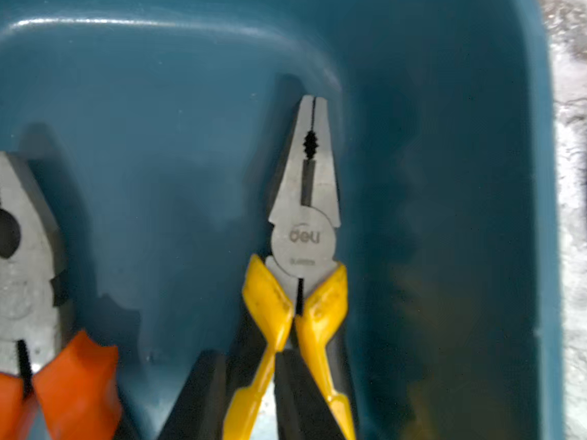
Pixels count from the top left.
Left/right offset of the orange pliers at pixel (40, 367) with respect to the end effector? (in inches) Number only. Count left as positive.

+2.4

